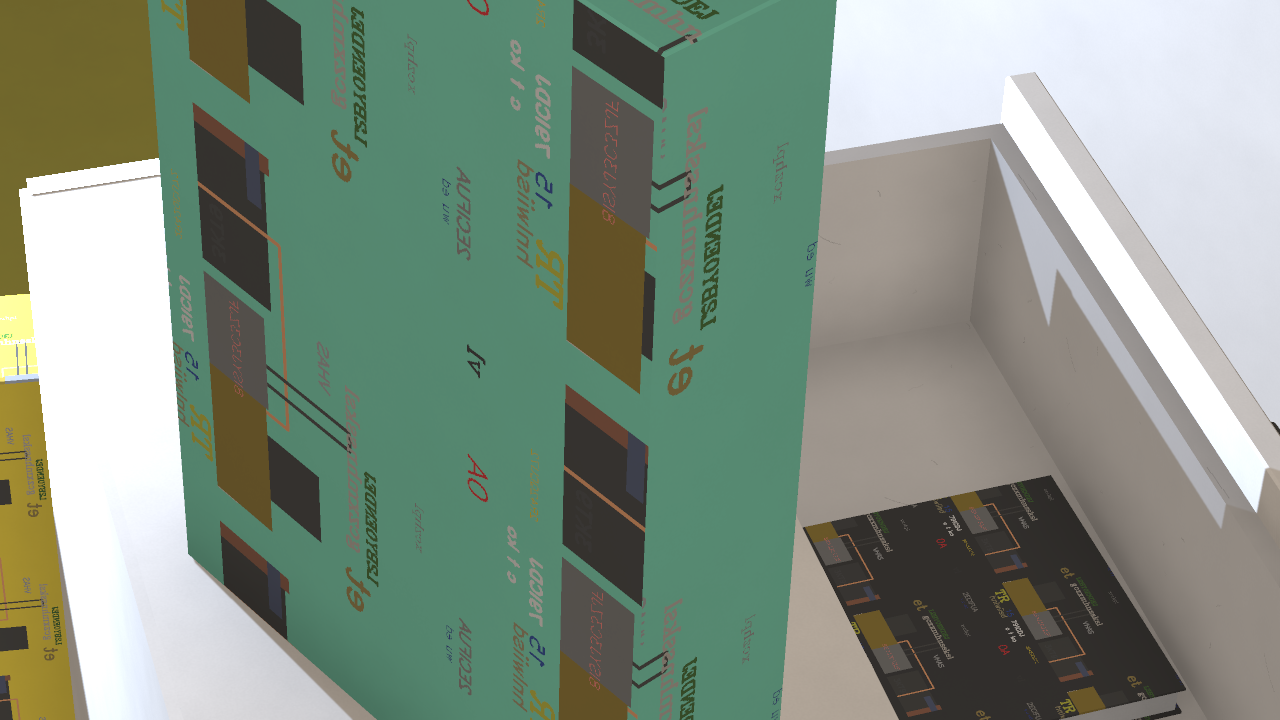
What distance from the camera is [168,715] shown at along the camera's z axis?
1.036 meters

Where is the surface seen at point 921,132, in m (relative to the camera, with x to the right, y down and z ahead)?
(0.141, -0.114, 1.743)

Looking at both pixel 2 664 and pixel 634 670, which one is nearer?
pixel 634 670

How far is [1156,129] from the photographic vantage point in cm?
161.7

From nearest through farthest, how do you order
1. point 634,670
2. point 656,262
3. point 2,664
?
point 656,262 → point 634,670 → point 2,664

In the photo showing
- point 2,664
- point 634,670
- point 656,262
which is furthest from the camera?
point 2,664

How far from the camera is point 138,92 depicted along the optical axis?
10.623 feet

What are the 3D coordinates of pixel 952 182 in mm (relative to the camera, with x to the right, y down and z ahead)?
(120, -68, 1335)

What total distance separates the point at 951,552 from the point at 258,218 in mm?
388

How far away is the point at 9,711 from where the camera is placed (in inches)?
56.45

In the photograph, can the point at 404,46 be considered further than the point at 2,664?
No

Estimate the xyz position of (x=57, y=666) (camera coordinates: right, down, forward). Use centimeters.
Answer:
(-23.8, 12.5, 142.2)

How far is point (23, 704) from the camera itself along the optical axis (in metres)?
1.433

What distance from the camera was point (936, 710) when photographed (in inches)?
47.28

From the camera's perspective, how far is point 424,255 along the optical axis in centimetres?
89.9

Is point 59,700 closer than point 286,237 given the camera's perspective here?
No

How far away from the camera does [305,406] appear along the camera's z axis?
986 mm

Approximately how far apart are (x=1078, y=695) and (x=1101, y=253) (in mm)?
164

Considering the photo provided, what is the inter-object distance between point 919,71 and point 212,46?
0.827m

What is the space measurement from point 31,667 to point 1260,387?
0.595m

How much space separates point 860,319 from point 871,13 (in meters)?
0.398

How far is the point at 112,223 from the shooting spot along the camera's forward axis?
3.994 feet

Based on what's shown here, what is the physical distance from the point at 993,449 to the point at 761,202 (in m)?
0.506
